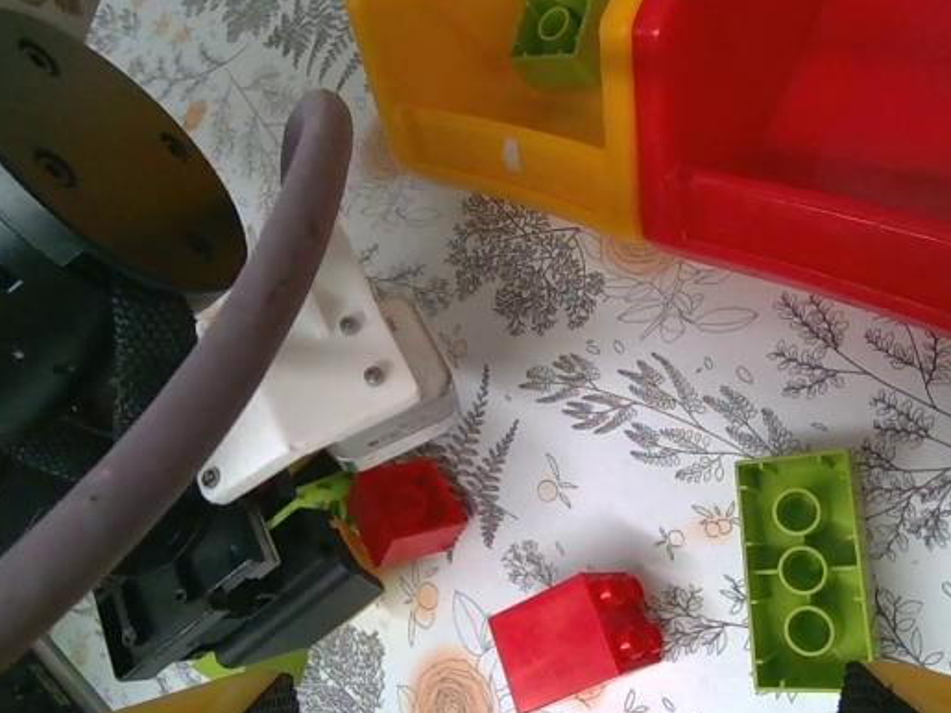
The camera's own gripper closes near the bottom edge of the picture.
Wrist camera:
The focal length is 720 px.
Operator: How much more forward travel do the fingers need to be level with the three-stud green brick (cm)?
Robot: 9.4
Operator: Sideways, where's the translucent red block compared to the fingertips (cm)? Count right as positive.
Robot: +0.4
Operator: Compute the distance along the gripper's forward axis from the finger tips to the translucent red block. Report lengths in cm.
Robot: 9.7
